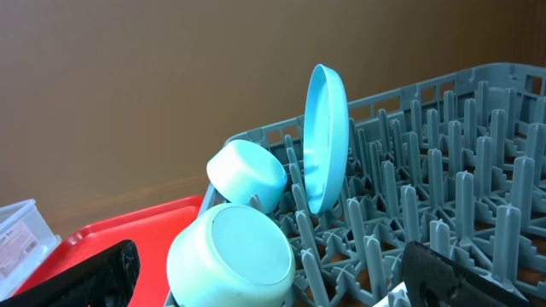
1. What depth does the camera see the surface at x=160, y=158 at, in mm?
657 mm.
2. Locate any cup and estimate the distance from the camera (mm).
x=230, y=255, 223 mm
